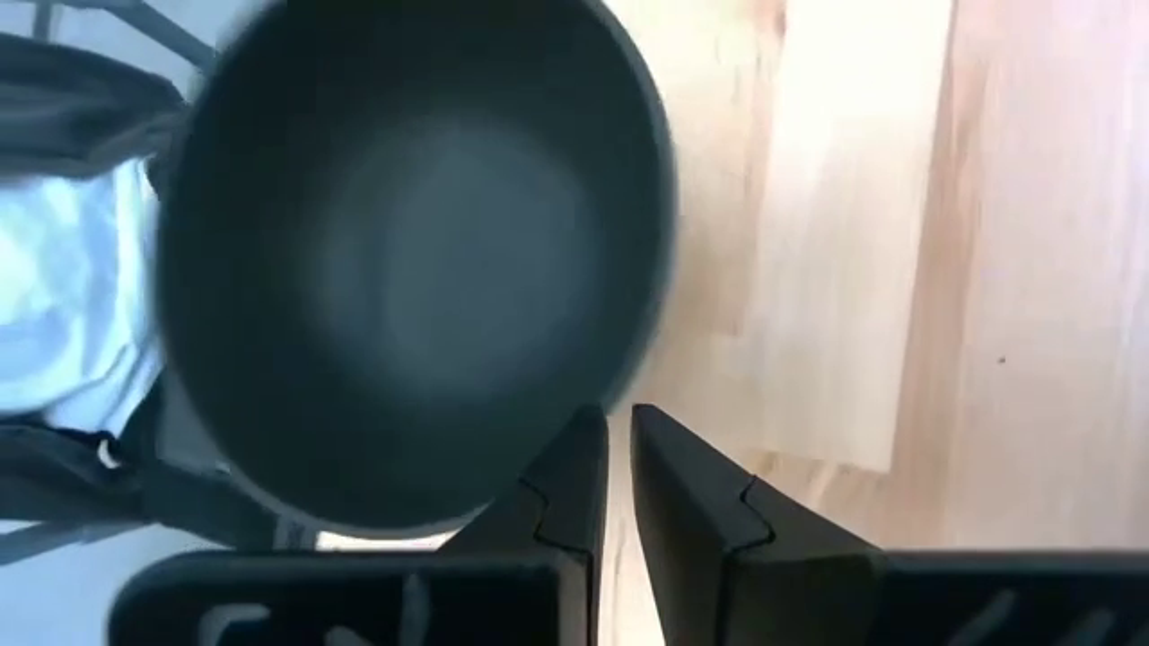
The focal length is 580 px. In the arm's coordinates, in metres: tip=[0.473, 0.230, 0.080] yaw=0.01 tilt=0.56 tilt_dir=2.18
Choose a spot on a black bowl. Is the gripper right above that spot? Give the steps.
Black bowl: pixel (403, 270)
Going straight down, the gripper lands at: (686, 408)
Offset right in the picture ~ -0.092 m
Offset up in the picture ~ 0.045 m
Picture right, in the arm's axes = (cos(yaw), sin(yaw)) = (cos(0.01), sin(0.01)) = (1.000, 0.010)
Picture up, in the arm's axes = (-sin(yaw), cos(yaw)) = (-0.010, 1.000)
Move = offset right * picture right + offset up * picture up = -0.092 * (1.000, 0.010) + 0.045 * (-0.010, 1.000) = (-0.092, 0.044) m
Target = tip + move = (0.473, 0.230) + (-0.092, 0.044) = (0.381, 0.274) m
Length of the move = sqrt((-0.092)**2 + 0.044**2) = 0.102 m
Lined up (within 0.02 m)? 0.102 >= 0.02, so no
